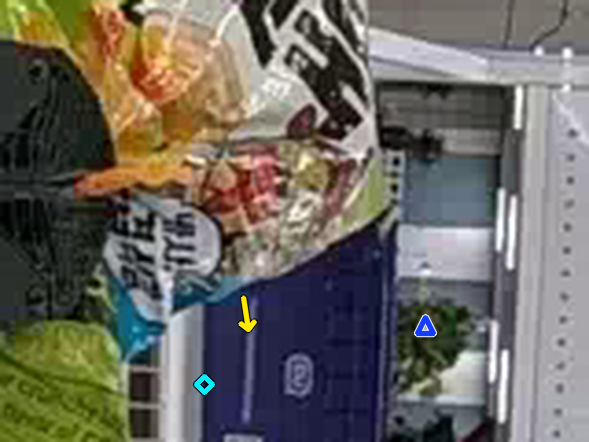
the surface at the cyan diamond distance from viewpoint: 4.8 ft.
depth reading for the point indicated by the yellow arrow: 4.7 ft.
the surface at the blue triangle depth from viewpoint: 30.0 ft.
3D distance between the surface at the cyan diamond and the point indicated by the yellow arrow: 0.4 ft.
